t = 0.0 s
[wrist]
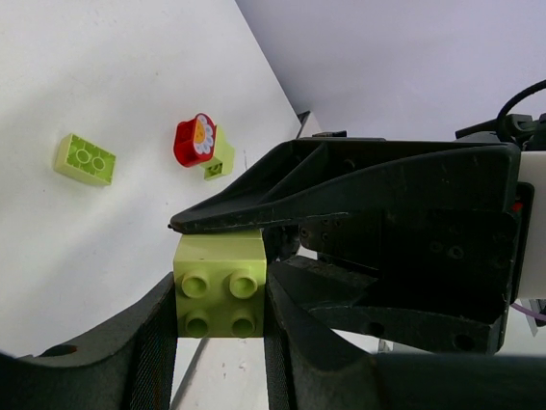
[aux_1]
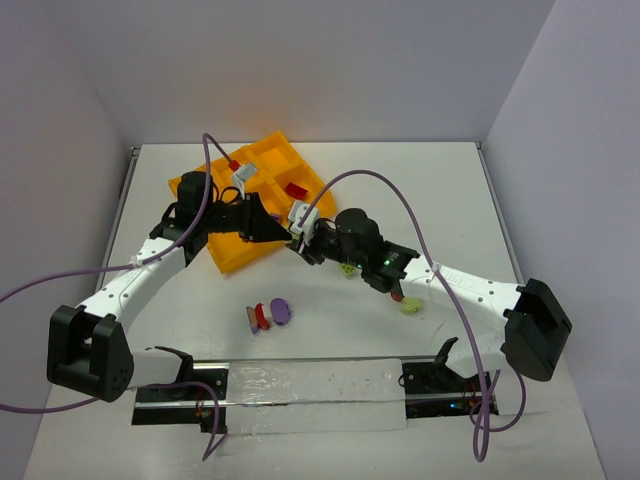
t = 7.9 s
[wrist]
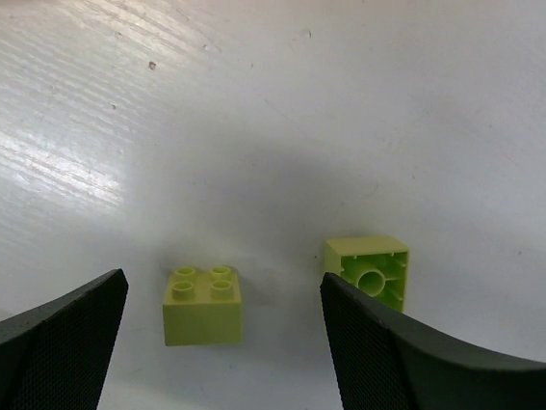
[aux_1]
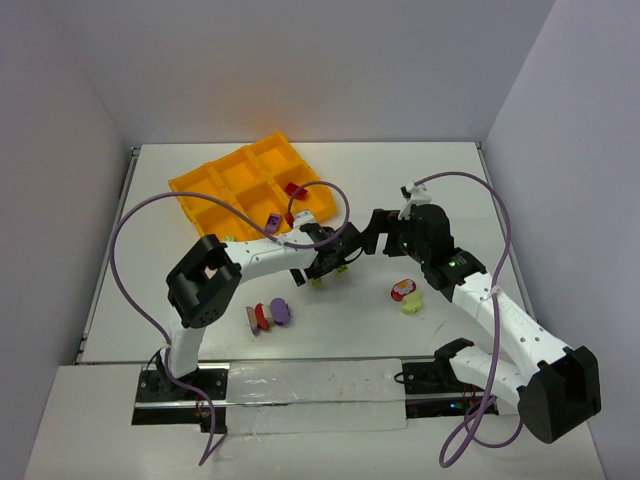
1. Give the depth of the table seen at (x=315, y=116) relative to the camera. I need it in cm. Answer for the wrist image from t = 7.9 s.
16.0 cm
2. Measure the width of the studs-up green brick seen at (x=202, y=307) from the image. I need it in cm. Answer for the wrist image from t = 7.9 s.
3.2 cm
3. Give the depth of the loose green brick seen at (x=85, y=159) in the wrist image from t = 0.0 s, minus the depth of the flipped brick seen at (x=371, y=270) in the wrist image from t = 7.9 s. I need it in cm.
18.2 cm
